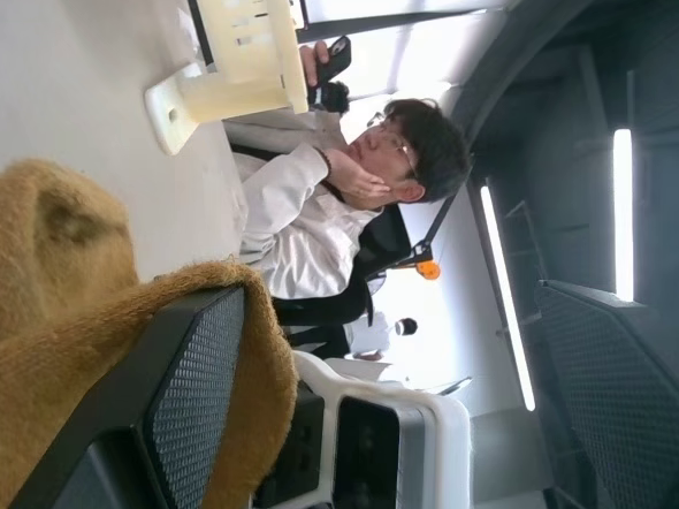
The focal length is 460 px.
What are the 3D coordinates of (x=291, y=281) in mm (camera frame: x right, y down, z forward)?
(-91, 53, 876)

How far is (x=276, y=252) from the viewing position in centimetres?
85.2

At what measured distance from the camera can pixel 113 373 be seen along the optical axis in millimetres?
65

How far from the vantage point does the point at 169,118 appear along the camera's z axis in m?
0.330

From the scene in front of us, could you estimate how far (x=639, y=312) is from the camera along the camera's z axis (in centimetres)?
7.2

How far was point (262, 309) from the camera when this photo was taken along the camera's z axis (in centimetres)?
10.5

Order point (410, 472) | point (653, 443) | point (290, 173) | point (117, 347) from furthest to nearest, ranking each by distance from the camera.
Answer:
point (290, 173)
point (410, 472)
point (117, 347)
point (653, 443)

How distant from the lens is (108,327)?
8.4 centimetres

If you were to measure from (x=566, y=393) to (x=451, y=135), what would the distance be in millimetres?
917

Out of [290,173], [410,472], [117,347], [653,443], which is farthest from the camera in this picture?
[290,173]

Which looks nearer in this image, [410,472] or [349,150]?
[410,472]

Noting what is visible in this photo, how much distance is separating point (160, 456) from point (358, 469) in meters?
0.091

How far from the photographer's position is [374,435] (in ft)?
0.441

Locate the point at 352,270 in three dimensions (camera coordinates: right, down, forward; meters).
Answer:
(0.030, 0.036, 1.039)

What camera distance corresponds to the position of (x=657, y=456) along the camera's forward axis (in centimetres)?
6.1

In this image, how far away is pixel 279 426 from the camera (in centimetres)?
11.7

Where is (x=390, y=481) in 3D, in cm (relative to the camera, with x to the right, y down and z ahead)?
(1.4, 6.3, 12.4)

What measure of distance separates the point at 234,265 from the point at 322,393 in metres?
0.080

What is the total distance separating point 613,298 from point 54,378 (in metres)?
0.100

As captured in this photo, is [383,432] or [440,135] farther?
[440,135]

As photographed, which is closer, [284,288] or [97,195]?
[97,195]

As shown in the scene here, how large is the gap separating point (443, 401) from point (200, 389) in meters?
0.080

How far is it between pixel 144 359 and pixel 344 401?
9.6cm
